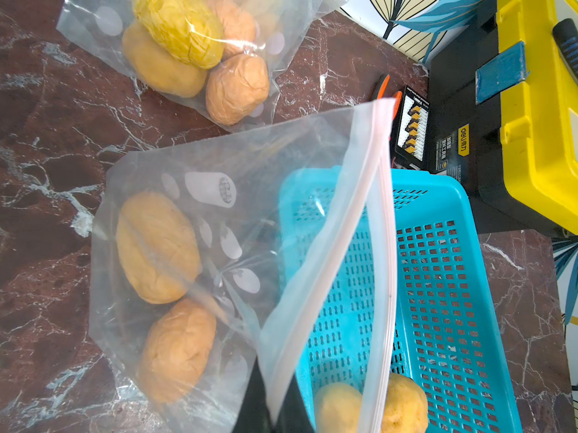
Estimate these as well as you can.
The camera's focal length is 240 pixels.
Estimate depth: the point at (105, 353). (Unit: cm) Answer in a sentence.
Measured from the camera, the point at (105, 353) is 22.1 cm away.
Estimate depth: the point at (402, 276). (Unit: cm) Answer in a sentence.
Measured from the camera, the point at (402, 276) is 38.3 cm away.
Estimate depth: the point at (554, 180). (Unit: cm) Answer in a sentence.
Measured from the camera, the point at (554, 180) is 30.6 cm away.
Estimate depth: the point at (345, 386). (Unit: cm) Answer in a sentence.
Measured from the camera, the point at (345, 386) is 28.3 cm away.
